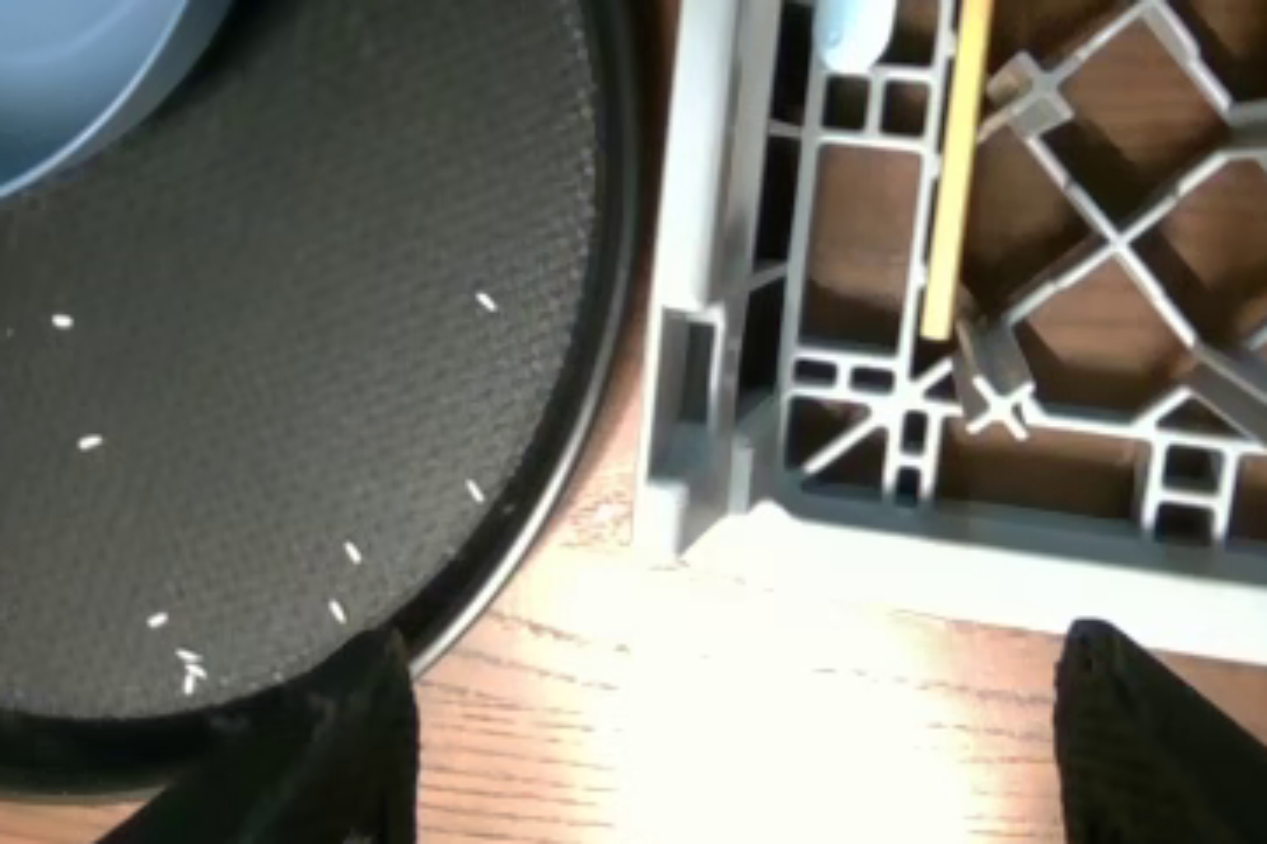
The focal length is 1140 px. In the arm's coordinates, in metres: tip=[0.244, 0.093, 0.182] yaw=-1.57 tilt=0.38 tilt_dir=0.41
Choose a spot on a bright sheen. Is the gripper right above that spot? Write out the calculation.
Bright sheen: at (782, 733)
Spot straight below the gripper: (856, 393)
Offset right in the image ≈ -0.019 m
Offset up in the image ≈ -0.094 m
Image right, in the arm's axes = (cos(yaw), sin(yaw)) = (cos(-1.57), sin(-1.57)) = (0.001, -1.000)
Image up, in the arm's axes = (-sin(yaw), cos(yaw)) = (1.000, 0.001)
Move = offset right × image right + offset up × image up = -0.019 × (0.001, -1.000) + (-0.094) × (1.000, 0.001) = (-0.094, 0.019) m
New position = tip + move = (0.244, 0.093) + (-0.094, 0.019) = (0.150, 0.112) m
Distance to move = √((-0.094)² + 0.019²) = 0.096 m
Lined up (within 0.02 m)? 0.096 ≥ 0.02, so no
